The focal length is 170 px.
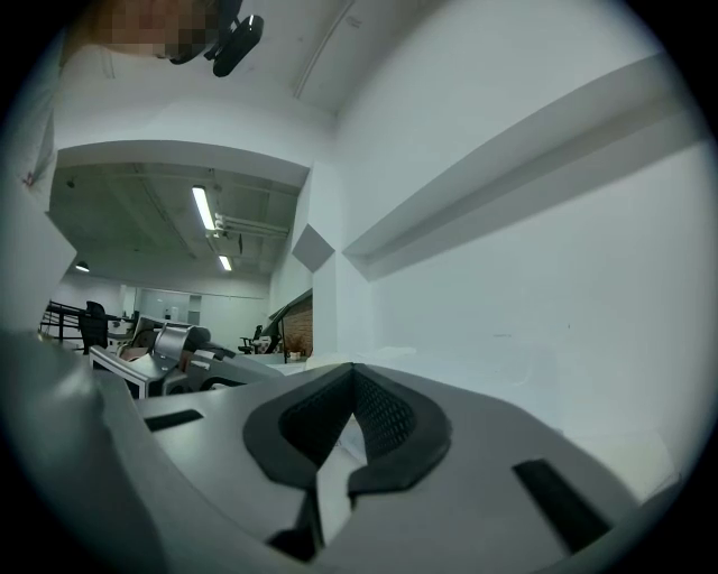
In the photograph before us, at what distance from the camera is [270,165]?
945 mm

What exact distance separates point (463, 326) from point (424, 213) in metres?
0.41

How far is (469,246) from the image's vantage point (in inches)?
18.39

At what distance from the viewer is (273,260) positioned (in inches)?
180.63

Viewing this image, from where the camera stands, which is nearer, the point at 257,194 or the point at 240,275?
the point at 257,194

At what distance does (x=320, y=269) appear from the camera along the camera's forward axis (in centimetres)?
104.9

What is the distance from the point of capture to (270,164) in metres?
0.94

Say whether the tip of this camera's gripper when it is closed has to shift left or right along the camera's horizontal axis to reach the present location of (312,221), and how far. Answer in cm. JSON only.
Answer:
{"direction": "left", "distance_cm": 22.3}

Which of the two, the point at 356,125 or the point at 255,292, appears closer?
the point at 356,125

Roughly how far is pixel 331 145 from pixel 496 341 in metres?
1.66

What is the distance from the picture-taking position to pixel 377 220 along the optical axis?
0.62 m

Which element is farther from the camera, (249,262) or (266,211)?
(249,262)

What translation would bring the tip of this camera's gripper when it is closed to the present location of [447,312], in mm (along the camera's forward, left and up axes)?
(412, -304, -46)

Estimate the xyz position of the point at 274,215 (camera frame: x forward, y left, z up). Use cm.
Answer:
(287.6, 154.3, 124.5)

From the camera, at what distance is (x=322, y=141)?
3.768 ft

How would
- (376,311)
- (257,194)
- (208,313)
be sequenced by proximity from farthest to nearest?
(208,313), (257,194), (376,311)

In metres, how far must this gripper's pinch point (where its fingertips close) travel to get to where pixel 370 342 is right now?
0.76

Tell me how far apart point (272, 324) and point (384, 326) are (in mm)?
830

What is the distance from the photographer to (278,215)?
2.88 meters

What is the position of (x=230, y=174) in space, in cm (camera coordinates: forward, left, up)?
(190.6, 186.0, 159.3)

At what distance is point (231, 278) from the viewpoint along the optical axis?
4.66m

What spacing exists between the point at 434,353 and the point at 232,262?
568.6cm

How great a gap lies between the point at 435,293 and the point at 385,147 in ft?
2.10

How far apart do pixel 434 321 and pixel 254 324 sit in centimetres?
552.7

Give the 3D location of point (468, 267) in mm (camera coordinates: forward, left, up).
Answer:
(468, -343, 46)

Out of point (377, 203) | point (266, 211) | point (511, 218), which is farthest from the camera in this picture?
point (266, 211)

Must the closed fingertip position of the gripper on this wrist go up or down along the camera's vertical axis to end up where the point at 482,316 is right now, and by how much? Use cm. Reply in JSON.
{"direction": "down", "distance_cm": 4.6}
